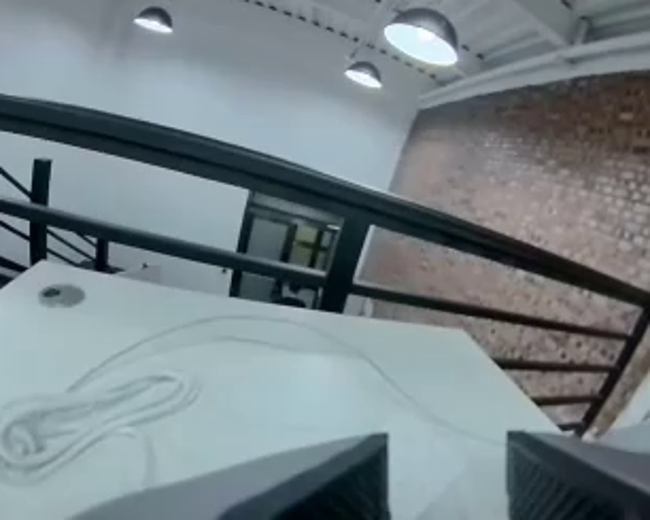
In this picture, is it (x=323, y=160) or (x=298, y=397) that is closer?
(x=298, y=397)

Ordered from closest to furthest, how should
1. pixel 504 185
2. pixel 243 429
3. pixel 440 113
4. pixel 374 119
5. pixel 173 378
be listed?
pixel 243 429, pixel 173 378, pixel 504 185, pixel 440 113, pixel 374 119

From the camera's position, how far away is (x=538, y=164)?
6.784 ft

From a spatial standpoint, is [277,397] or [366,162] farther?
[366,162]

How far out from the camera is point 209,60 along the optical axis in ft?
14.472

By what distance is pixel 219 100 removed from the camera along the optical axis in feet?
15.095

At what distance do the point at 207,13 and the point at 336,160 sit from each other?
2.963 m

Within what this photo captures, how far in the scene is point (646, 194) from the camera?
1.145 m

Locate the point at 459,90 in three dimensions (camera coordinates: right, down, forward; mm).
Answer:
(1582, -2214, 3554)

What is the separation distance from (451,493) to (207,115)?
17.433 ft

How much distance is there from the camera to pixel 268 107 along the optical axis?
4.708 meters

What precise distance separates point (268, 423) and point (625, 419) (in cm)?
160.1

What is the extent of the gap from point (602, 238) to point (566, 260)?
1.070 m

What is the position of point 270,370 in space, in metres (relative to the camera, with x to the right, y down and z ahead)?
(-0.071, 0.135, 0.398)

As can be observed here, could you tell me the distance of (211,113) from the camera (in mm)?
4639

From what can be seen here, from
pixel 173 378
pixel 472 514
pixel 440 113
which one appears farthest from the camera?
pixel 440 113

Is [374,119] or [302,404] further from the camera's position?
[374,119]

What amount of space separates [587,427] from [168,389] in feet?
5.899

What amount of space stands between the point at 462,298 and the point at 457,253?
1.590 ft

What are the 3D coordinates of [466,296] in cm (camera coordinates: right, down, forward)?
(122.4, 31.8, 259.4)

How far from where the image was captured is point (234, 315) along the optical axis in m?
0.507

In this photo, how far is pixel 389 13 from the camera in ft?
10.777

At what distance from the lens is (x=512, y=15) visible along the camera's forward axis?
7.255 ft
